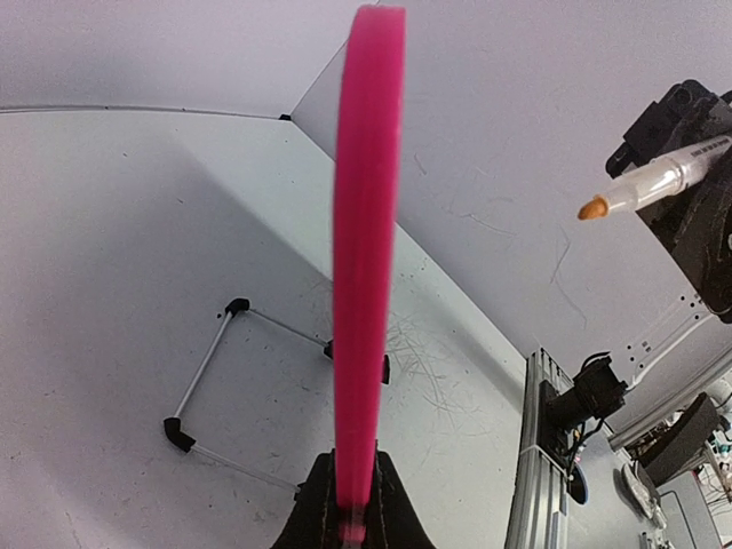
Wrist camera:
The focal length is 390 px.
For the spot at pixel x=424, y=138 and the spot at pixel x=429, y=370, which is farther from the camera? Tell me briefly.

The spot at pixel x=424, y=138.

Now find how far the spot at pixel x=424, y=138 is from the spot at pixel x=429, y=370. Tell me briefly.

Close to 46.6 centimeters.

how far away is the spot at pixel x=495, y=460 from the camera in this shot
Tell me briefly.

It's 42.5 centimeters away.

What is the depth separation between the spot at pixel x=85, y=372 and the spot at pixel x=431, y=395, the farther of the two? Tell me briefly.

About 23.2 centimeters.

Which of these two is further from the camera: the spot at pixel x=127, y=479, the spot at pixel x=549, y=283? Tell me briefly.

The spot at pixel x=549, y=283, by depth.

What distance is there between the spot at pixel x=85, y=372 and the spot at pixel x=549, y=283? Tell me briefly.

Just about 74.2 centimeters.

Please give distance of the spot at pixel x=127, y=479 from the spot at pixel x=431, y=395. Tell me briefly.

Straight line: 34.6 centimeters.

